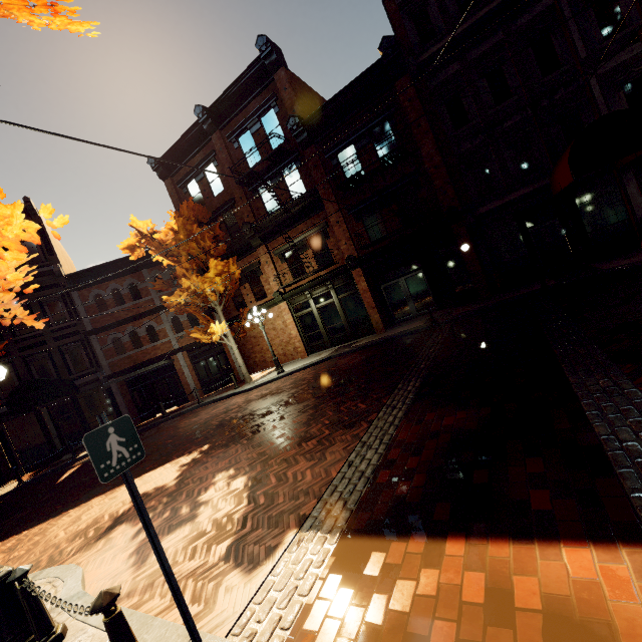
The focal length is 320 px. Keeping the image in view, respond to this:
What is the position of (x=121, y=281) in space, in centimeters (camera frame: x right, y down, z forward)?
(-1220, -243, 1967)

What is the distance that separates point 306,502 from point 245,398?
10500 mm

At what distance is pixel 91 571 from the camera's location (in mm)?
4789

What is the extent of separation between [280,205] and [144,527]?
56.7 feet

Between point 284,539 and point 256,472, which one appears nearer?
point 284,539

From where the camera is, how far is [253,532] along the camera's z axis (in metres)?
4.12

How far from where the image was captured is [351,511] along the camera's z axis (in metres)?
3.77

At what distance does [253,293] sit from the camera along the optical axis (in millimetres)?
20109

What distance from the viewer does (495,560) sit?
2.51 metres

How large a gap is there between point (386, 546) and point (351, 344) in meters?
13.7

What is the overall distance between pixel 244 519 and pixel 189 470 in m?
3.74

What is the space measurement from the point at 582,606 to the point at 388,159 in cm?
1492

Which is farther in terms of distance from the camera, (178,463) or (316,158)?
(316,158)

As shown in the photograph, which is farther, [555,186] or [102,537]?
[555,186]

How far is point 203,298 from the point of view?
18.3 meters

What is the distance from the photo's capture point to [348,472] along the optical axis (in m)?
4.63

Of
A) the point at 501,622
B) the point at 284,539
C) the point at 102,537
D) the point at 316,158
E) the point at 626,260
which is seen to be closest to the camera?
the point at 501,622

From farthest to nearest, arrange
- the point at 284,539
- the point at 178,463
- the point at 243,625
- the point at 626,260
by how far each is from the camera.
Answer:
1. the point at 626,260
2. the point at 178,463
3. the point at 284,539
4. the point at 243,625

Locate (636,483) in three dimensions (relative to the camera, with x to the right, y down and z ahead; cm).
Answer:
(263, 135, 268)

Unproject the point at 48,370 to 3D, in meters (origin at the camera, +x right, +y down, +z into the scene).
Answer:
(-15.36, 2.80, 18.11)

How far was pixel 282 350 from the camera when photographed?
64.8 feet

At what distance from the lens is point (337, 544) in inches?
131

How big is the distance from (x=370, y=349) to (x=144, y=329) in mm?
14315
